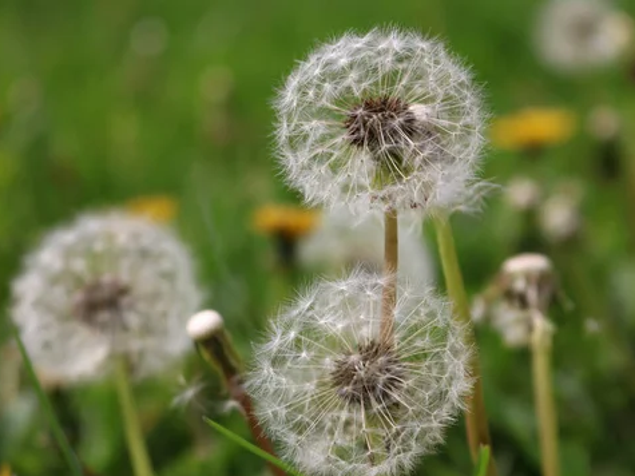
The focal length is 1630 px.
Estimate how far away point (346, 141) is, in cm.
32.5
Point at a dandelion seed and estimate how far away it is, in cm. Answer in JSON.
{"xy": [358, 379], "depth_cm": 32.3}
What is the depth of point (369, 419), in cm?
32.6
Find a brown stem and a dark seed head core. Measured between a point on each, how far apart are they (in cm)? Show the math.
Brown stem: at (389, 278), depth ≈ 31.6 cm
Dark seed head core: at (369, 376), depth ≈ 32.3 cm
Offset in the image plane ≈ 2.0 cm
Depth offset = 32.3 - 31.6 = 0.7 cm
Total distance = √(offset in the image plane² + depth offset²) = √(2.0² + 0.7²) = 2.1 cm
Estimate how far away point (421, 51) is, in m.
0.339
